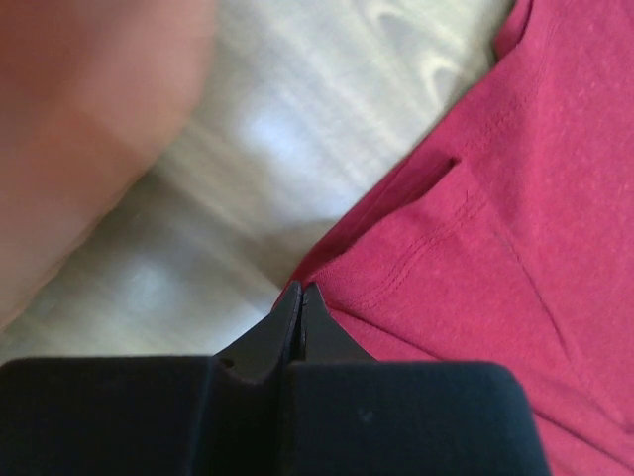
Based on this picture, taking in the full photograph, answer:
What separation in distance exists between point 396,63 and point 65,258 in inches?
6.64

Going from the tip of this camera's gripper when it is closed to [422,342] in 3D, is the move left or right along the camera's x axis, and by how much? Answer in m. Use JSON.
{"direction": "right", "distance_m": 0.059}

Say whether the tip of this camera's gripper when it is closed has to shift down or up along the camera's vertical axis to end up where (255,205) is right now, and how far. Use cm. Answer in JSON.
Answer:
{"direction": "up", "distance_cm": 3.5}

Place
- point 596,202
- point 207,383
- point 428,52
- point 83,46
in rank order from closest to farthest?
point 207,383, point 83,46, point 428,52, point 596,202

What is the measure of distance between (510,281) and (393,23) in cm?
14.0

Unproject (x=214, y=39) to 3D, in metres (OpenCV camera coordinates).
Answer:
(-0.044, -0.085, 0.160)

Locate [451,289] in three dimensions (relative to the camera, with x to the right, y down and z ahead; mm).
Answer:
(67, 23, 197)

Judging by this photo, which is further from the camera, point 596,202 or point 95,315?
point 596,202

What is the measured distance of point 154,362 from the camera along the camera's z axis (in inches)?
1.34

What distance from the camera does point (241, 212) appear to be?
0.174 metres

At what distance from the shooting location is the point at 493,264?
0.651 feet

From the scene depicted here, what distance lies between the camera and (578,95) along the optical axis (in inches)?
7.77

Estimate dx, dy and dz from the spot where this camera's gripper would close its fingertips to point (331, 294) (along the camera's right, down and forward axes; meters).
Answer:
(0.012, 0.005, 0.035)

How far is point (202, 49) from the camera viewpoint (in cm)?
16.0

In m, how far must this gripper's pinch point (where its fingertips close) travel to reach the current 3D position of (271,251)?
0.038

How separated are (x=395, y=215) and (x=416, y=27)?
0.285 feet

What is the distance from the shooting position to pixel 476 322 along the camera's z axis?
0.666ft

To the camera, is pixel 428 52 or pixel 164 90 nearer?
pixel 164 90

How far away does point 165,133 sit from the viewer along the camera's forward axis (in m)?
0.162

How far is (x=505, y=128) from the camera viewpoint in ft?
0.618

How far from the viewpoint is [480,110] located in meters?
0.187

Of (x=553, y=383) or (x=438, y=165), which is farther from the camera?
(x=553, y=383)

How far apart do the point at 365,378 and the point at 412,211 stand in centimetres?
16.1

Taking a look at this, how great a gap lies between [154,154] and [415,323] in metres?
0.145

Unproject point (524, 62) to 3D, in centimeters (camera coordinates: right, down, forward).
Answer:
(9.8, -8.6, 18.4)

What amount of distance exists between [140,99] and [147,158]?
0.077 ft

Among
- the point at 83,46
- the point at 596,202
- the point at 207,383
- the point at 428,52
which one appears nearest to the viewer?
the point at 207,383
